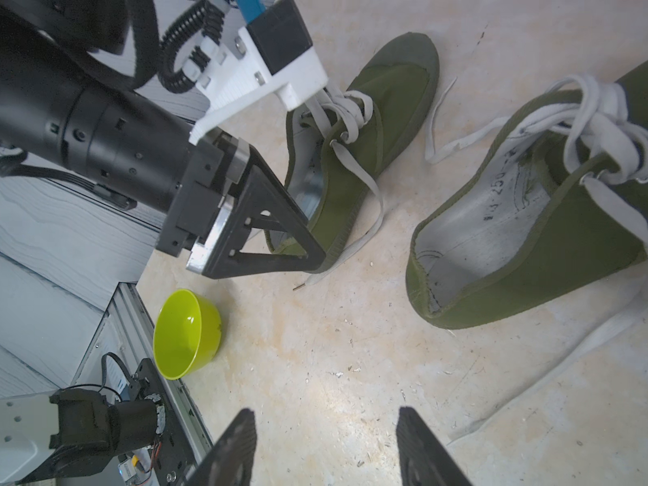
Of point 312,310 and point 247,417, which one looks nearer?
point 247,417

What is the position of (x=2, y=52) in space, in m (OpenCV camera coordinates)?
(-0.139, -0.076, 0.123)

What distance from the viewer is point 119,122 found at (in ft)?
0.46

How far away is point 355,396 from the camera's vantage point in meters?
0.27

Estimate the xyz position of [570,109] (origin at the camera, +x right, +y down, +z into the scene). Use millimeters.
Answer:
(139, -70, 155)

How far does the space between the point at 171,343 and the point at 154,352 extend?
0.083 ft

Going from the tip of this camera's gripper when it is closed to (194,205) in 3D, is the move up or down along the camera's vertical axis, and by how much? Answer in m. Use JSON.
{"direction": "up", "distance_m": 0.072}

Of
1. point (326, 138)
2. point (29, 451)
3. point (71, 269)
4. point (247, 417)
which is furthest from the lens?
point (71, 269)

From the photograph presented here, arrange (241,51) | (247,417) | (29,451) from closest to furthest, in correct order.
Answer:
(247,417), (241,51), (29,451)

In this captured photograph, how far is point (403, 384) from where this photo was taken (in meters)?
0.24

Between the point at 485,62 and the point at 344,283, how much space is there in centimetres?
25.1

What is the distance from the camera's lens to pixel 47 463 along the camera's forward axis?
29.8cm

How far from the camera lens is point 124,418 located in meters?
0.36

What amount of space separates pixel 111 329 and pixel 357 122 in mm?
611

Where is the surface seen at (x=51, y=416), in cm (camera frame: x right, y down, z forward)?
(-30.8, 18.2, 30.3)

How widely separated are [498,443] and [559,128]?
0.682 ft

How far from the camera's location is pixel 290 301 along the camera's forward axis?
0.34 metres

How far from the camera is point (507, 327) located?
213 mm

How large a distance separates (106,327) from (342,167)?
23.63 inches

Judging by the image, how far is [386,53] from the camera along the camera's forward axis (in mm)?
292

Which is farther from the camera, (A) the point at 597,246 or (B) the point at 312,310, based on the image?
(B) the point at 312,310

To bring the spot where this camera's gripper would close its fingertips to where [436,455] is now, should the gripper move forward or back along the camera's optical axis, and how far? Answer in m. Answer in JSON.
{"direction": "back", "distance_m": 0.026}

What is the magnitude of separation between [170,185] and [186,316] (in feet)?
1.04

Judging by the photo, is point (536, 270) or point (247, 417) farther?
point (536, 270)

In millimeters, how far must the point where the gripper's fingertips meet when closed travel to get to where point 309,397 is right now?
227

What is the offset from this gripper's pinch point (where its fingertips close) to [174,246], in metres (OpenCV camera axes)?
(-0.084, -0.053, 0.058)

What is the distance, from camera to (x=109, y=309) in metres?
0.57
